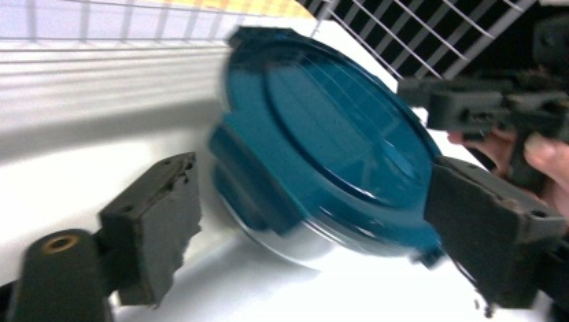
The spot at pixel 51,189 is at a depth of 0.132 metres.
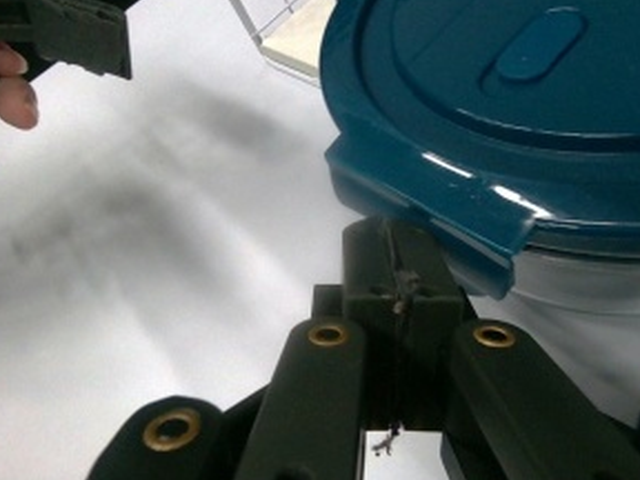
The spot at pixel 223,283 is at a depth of 0.212 metres.
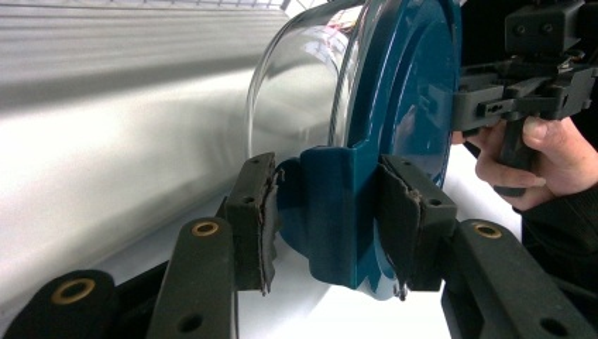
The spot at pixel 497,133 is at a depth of 0.261 metres.
